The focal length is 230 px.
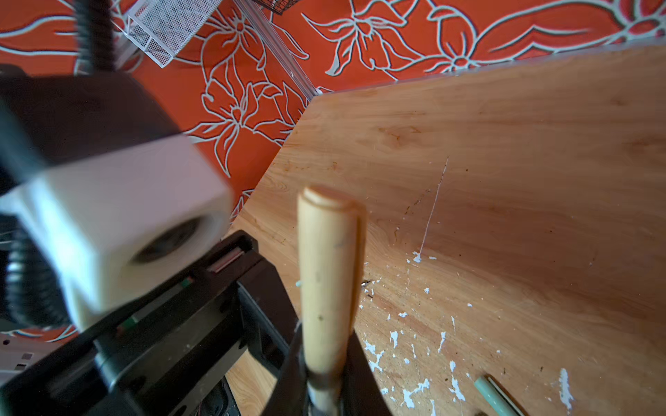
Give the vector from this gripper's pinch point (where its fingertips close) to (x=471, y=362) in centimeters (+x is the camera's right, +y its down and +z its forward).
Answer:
(16.0, 11.4, 15.8)

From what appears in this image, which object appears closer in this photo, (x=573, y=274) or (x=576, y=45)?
(x=573, y=274)

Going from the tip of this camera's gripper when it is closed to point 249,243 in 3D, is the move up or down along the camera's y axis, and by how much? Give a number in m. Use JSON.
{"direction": "up", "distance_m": 0.027}

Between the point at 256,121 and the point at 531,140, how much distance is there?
27.39 inches

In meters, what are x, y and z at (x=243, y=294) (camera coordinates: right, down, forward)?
(-0.041, 0.044, 0.117)

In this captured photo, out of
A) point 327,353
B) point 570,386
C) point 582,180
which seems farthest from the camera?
point 582,180

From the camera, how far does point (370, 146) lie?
1.715 feet

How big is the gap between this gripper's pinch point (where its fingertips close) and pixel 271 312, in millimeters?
30

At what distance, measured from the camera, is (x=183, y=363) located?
12.1 centimetres

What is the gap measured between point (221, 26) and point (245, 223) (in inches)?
20.48

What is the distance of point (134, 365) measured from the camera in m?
0.086

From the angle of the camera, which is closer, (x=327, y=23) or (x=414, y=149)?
(x=414, y=149)

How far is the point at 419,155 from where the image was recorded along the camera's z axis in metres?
0.430

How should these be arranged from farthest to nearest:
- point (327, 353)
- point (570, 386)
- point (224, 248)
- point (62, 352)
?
point (570, 386) > point (224, 248) > point (62, 352) > point (327, 353)

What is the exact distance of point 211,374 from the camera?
126 millimetres

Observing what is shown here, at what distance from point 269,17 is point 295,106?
0.252 m

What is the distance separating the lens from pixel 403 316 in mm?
314

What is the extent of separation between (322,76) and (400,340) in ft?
2.401

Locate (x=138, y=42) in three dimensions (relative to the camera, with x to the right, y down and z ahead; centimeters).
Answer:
(-39.8, -31.9, 49.8)

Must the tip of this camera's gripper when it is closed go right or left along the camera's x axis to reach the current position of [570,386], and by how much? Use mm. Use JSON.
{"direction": "right", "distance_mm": 220}

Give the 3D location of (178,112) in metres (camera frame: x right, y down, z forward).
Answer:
(-0.392, -0.222, 0.624)

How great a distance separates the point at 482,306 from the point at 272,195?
54.0 centimetres

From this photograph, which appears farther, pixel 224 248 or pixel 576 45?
pixel 576 45

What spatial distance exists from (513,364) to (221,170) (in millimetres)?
750

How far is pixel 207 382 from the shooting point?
0.125 metres

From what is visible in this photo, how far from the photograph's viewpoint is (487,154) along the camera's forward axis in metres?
0.356

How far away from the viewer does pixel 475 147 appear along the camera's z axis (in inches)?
14.69
